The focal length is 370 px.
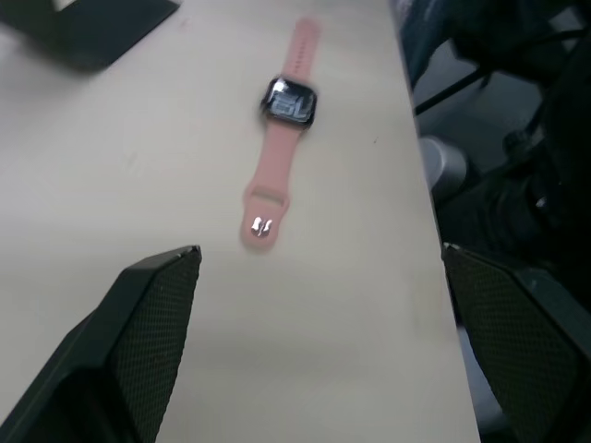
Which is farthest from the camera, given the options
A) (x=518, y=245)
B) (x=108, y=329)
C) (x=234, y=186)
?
(x=518, y=245)

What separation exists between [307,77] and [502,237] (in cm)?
22.3

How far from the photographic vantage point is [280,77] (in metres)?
0.260

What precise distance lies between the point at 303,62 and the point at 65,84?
0.167 meters

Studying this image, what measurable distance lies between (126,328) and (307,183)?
0.178 metres

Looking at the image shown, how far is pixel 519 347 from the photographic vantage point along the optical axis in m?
0.070

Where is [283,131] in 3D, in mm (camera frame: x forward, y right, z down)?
(246, -6, -61)

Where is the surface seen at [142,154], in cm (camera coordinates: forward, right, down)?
(21.2, -8.8, -4.0)

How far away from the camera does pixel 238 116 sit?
24.3 cm

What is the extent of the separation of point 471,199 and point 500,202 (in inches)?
1.43

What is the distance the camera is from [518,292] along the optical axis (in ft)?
0.234

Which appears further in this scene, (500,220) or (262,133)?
(500,220)

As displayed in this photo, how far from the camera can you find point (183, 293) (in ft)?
0.290

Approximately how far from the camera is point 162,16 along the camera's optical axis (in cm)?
27.0

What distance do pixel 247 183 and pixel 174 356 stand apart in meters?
0.148

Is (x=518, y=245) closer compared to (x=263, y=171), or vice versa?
(x=263, y=171)

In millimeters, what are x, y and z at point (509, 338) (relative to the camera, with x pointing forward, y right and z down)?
(73, 44, 24)

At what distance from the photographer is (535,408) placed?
0.067m

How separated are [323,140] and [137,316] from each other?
0.206 metres

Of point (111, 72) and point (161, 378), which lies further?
point (111, 72)

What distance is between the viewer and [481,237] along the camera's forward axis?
342 millimetres

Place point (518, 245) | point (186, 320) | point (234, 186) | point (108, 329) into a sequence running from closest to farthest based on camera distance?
point (108, 329), point (186, 320), point (234, 186), point (518, 245)

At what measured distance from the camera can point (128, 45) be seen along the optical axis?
247 millimetres
